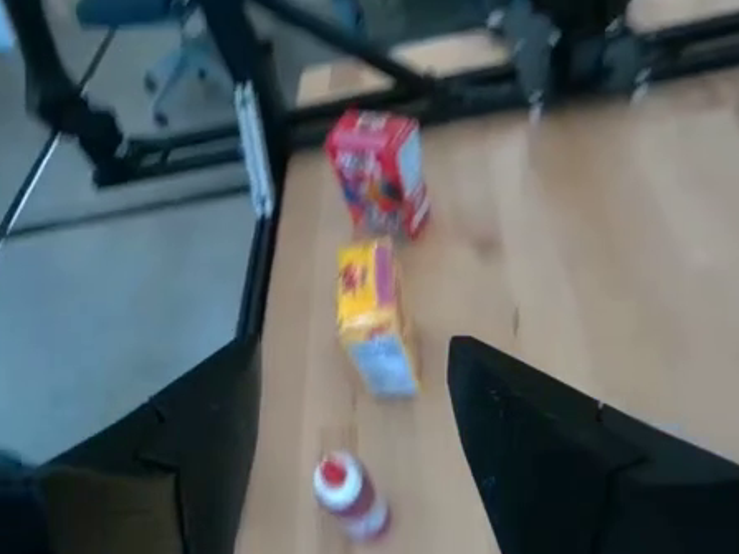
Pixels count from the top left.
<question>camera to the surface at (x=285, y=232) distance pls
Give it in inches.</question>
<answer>Around 23.8 inches.</answer>
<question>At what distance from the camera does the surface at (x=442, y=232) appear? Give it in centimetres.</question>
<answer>55.4 centimetres or so.</answer>
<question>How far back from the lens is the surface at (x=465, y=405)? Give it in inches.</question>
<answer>Depth: 3.9 inches.</answer>
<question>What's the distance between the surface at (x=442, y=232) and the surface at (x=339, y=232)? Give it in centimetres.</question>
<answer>They're about 11.0 centimetres apart.</answer>
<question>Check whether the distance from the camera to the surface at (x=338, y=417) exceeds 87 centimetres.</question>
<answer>No</answer>
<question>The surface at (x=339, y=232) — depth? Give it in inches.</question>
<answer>It's about 23.1 inches away.</answer>
